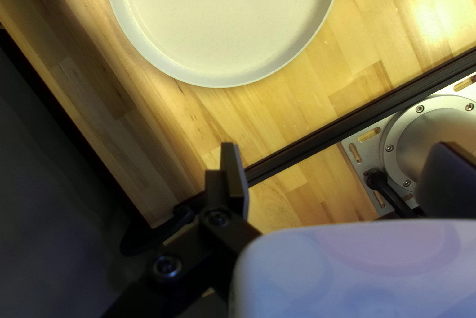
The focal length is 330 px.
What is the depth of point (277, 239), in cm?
7.7
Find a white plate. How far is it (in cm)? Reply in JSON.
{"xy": [218, 33], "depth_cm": 38.2}
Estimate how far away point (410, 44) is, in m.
0.38
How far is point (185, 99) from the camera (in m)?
0.41
